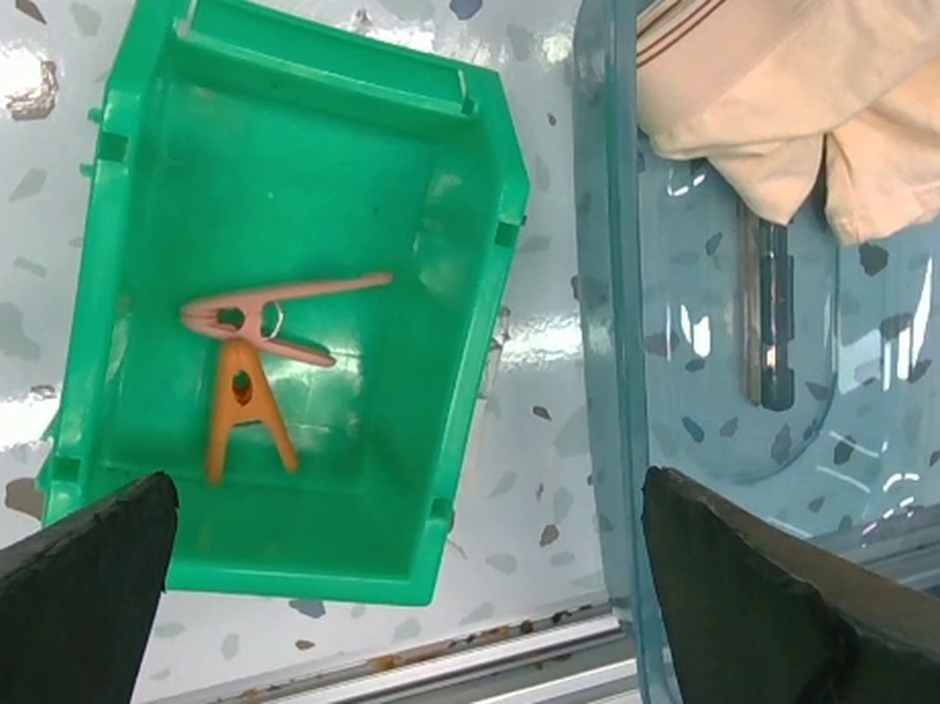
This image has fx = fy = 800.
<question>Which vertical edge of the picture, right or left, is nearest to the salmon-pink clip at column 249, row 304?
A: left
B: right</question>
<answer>A</answer>
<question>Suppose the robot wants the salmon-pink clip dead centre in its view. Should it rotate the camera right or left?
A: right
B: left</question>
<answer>B</answer>
